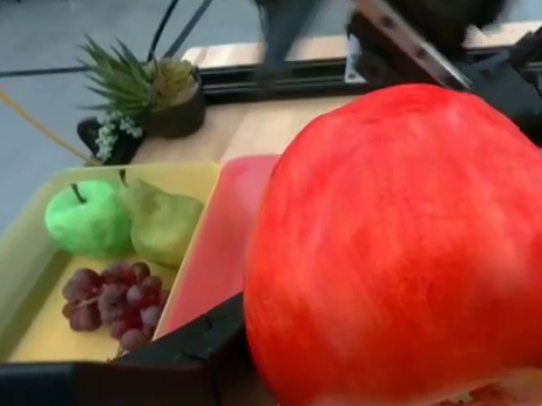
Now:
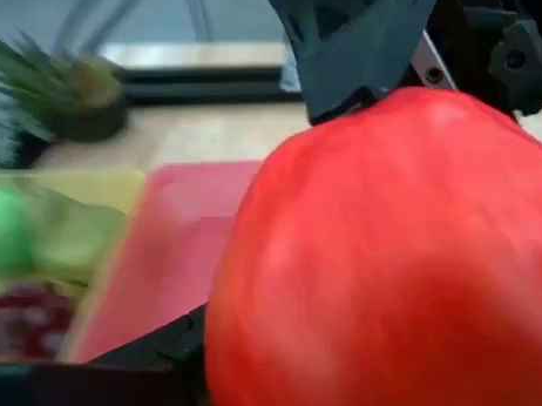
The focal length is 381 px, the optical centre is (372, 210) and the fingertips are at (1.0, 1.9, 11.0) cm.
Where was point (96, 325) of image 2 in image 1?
[182, 302]
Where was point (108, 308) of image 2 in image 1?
[190, 286]
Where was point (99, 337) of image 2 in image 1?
[186, 314]
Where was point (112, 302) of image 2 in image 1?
[196, 282]
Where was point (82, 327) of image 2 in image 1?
[172, 304]
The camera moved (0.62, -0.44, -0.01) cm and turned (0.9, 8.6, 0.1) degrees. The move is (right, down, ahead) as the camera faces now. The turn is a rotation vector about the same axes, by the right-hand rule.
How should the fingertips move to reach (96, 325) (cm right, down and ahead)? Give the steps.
Match in image 1: (182, 302)
Lens distortion: small
Corrected for the turn = (182, 302) rotated by (-0.9, -8.6, -0.1) degrees = (103, 318)
Disparity in x = 103 − 96 = 7 px, too small to triangulate
Estimated depth ≈ 26.0 cm
Right of the camera ≈ -19.1 cm
Down from the camera ≈ 8.0 cm
From the fingertips = (right, down, depth) − fingertips = (-19.1, 8.0, 26.0) − (1.0, 1.9, 11.0) = (-20.1, 6.1, 15.0) cm
Would closing now pinch that exact spot? no
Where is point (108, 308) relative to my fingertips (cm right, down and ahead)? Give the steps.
Match in image 1: (190, 286)
Lens distortion: small
Corrected for the turn = (190, 286) rotated by (-0.9, -8.6, -0.1) degrees = (113, 300)
Disparity in y = 300 − 308 = -8 px, too small to triangulate
Estimated depth ≈ 27.4 cm
Right of the camera ≈ -19.3 cm
Down from the camera ≈ 7.1 cm
From the fingertips = (right, down, depth) − fingertips = (-19.3, 7.1, 27.4) − (1.0, 1.9, 11.0) = (-20.3, 5.2, 16.4) cm
Would closing now pinch that exact spot? no
